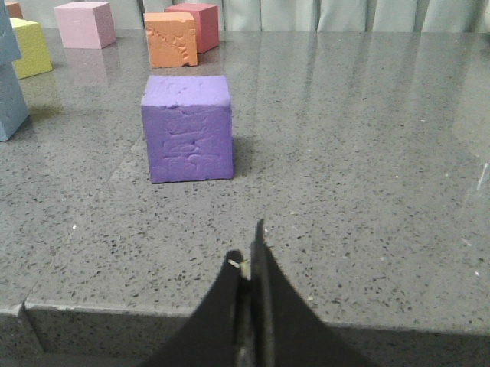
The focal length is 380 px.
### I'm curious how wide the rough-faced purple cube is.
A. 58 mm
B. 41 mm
A

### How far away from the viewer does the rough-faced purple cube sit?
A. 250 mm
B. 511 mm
A

